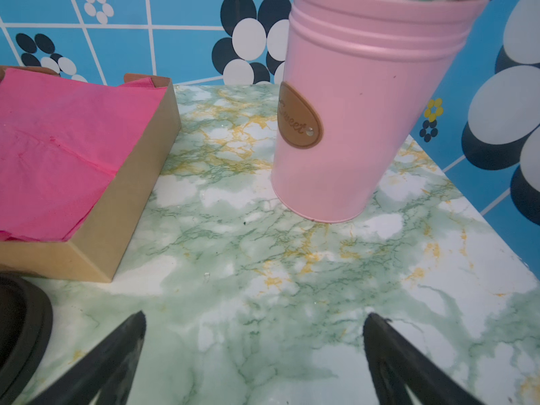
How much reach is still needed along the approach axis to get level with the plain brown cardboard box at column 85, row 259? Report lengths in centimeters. About 5.2 centimeters.
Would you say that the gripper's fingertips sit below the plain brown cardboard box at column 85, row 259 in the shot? Yes.
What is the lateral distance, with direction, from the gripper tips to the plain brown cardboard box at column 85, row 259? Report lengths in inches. From here, 4.2 inches to the left.
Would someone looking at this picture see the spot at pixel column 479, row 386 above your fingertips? No.
